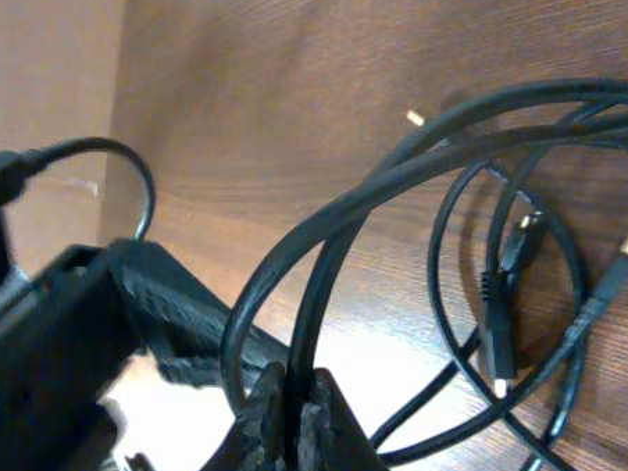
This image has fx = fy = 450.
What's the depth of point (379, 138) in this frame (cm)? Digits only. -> 27.3
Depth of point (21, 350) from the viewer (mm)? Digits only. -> 135
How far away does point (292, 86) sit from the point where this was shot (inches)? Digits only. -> 13.9
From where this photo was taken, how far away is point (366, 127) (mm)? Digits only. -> 283
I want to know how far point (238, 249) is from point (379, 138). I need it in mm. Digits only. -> 183
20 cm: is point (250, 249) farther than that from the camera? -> Yes
